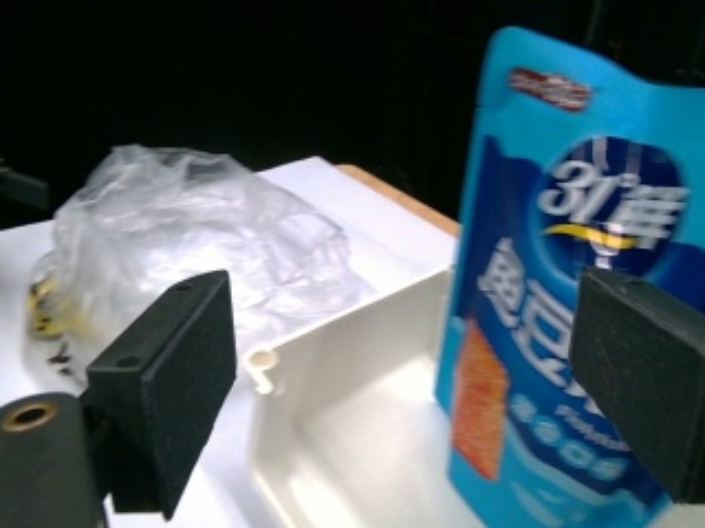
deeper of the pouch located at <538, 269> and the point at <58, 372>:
point at <58, 372>
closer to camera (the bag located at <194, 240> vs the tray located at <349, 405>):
tray
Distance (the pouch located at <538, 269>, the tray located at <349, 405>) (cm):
19
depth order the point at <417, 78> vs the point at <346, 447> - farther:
point at <417, 78>
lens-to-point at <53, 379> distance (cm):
37
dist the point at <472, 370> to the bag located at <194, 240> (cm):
36
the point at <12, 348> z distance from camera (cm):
40
